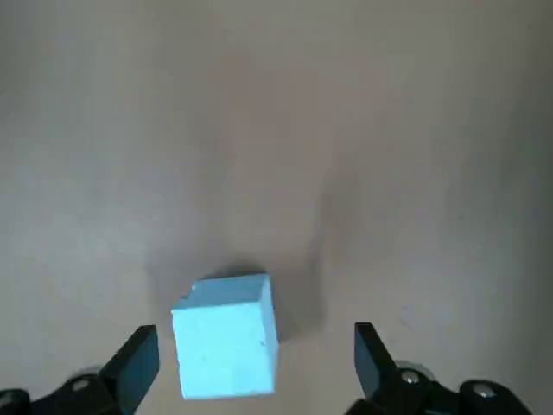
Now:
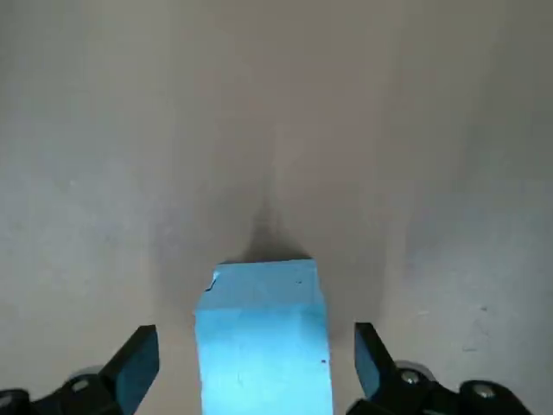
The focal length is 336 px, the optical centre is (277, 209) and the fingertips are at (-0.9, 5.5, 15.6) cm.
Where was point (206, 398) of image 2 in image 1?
[181, 375]
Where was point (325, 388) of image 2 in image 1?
[264, 364]
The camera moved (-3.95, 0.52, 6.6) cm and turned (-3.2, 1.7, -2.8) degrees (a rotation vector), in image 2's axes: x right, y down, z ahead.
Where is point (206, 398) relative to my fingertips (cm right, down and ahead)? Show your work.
Same point in image 1: (181, 375)
Lens distortion: small
Without the rotation = (181, 375) rotated by (3.2, -1.7, 2.8) degrees = (165, 349)
Parallax in y = 349 - 398 = -49 px
Pixels from centre = 349 - 209 = 140 px
Depth = (focal length * move down - pixels from centre * move ahead) / parallax = (336 * 0.52 - 140 * 6.6) / (-49) = (174.72 - 924) / (-49) = -749.28 / (-49) = 15.3 cm
Right of the camera = (x - centre x) * depth / focal length = (206 - 277) * 15.3 / 336 = -3.2 cm
Down from the camera = (y - centre y) * depth / focal length = (398 - 209) * 15.3 / 336 = 8.6 cm
Offset = (right, down, depth) - fingertips = (-3.2, 8.6, 15.3) - (-0.9, 5.5, 15.6) = (-2.3, 3.1, -0.3) cm
Between the fingers? no
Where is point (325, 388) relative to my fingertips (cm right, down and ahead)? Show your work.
Same point in image 1: (264, 364)
Lens distortion: small
Without the rotation = (264, 364) rotated by (3.2, -1.7, 2.8) degrees = (247, 341)
Parallax in x = 247 - 325 = -78 px
Pixels from centre = 247 - 277 = -30 px
Depth = (focal length * move right - pixels from centre * move ahead) / parallax = (336 * (-3.95) - (-30) * 6.6) / (-78) = (-1327.2 - (-198)) / (-78) = -1129.2 / (-78) = 14.5 cm
Right of the camera = (x - centre x) * depth / focal length = (325 - 277) * 14.5 / 336 = 2.1 cm
Down from the camera = (y - centre y) * depth / focal length = (388 - 209) * 14.5 / 336 = 7.7 cm
Offset = (right, down, depth) - fingertips = (2.1, 7.7, 14.5) - (-0.9, 5.5, 15.6) = (3.0, 2.2, -1.1) cm
Between the fingers? no
